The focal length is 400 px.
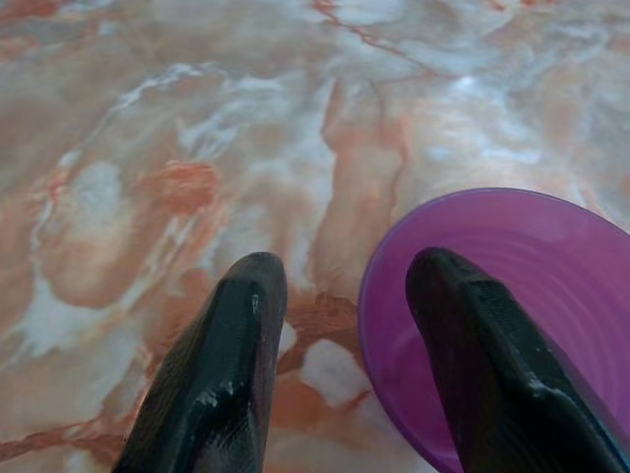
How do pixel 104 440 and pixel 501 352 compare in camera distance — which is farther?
pixel 104 440

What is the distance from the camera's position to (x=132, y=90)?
271 mm

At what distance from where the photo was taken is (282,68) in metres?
0.27

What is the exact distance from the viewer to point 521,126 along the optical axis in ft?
0.74

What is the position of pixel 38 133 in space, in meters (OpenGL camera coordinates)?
(-0.179, 0.066, -0.256)

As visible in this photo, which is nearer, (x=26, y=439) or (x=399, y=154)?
(x=26, y=439)

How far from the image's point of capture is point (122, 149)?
240mm

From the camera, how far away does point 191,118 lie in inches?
9.79

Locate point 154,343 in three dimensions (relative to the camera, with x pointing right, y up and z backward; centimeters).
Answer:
(-7.0, -4.6, -17.2)

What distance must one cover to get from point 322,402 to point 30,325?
0.14 metres

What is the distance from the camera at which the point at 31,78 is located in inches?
11.49

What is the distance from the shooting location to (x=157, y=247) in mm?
199

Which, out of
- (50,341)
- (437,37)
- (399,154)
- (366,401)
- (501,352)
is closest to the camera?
(501,352)

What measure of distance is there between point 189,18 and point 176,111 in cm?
11.3

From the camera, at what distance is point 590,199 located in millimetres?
191

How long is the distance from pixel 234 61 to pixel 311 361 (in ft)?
0.70

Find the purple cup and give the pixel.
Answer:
(511, 256)
